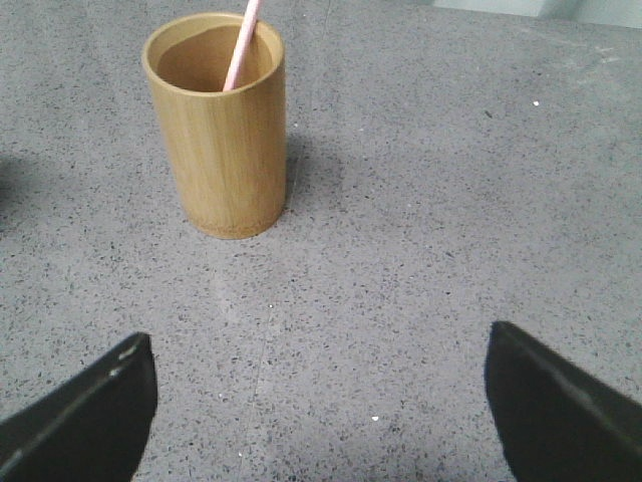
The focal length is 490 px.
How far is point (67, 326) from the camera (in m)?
0.313
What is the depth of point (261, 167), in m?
0.310
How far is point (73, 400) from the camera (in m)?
0.083
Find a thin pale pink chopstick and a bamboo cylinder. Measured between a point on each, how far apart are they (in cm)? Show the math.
Thin pale pink chopstick: at (248, 24), depth ~ 29.8 cm
Bamboo cylinder: at (224, 136), depth ~ 27.8 cm
Offset across the image ~ 7.1 cm
Depth offset = 29.8 - 27.8 = 2.0 cm
Total distance = sqrt(offset across the image**2 + depth offset**2) = sqrt(7.1**2 + 2.0**2) = 7.4 cm
